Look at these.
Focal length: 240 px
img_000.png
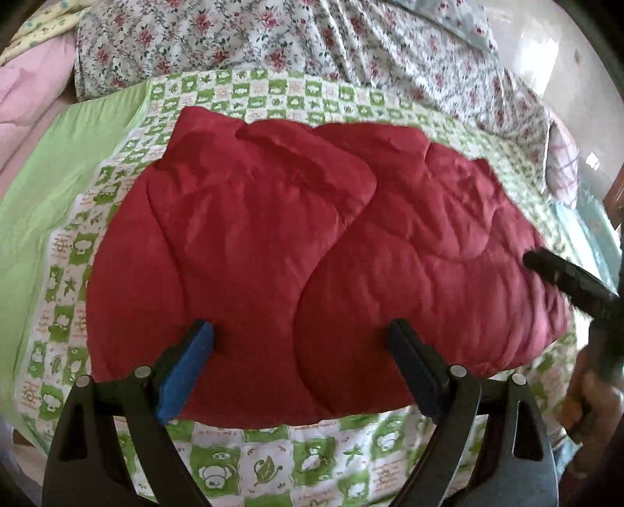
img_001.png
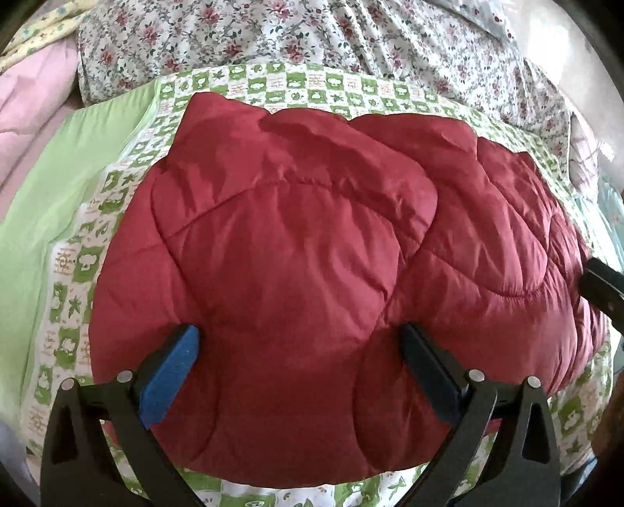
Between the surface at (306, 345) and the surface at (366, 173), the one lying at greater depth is the surface at (366, 173).
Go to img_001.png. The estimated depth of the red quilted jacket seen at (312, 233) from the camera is 11.0 centimeters.
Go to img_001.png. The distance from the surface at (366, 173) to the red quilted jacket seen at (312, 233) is 5.3 centimeters.
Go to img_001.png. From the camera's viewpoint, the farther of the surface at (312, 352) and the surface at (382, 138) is the surface at (382, 138).
